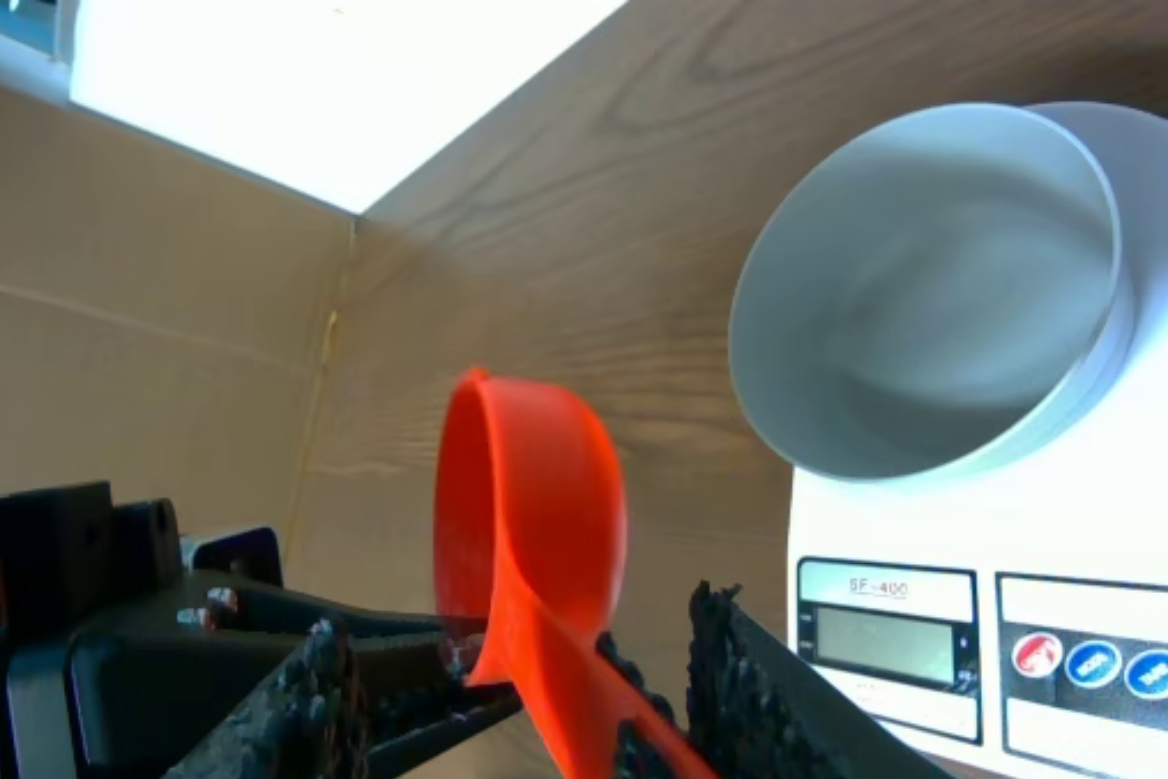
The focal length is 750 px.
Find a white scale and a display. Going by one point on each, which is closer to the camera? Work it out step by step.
White scale: at (1017, 598), depth ≈ 23.4 cm
Display: at (892, 644), depth ≈ 26.5 cm
Depths: 23.4 < 26.5
Answer: white scale
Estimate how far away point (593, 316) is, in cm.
49.7
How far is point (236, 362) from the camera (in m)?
0.900
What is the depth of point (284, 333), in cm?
93.4
